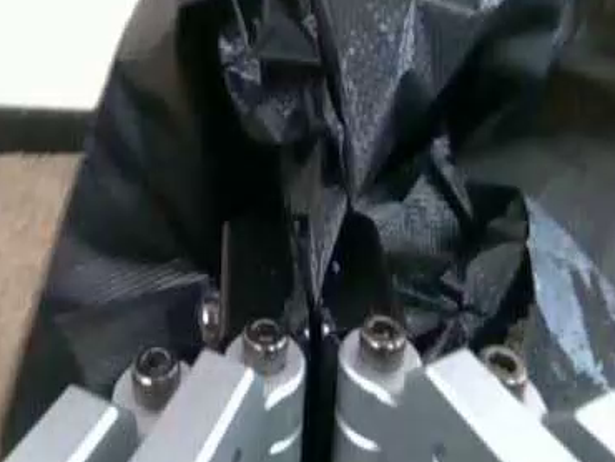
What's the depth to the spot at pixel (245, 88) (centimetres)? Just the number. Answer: 11.6
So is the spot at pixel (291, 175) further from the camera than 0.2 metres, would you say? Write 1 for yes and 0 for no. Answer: 0
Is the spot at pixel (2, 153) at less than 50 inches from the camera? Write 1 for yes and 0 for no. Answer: 1
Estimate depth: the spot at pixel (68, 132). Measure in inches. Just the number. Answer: 23.7
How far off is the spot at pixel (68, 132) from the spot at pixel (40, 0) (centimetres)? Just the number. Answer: 14.4
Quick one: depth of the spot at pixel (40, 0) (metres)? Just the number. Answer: 0.484
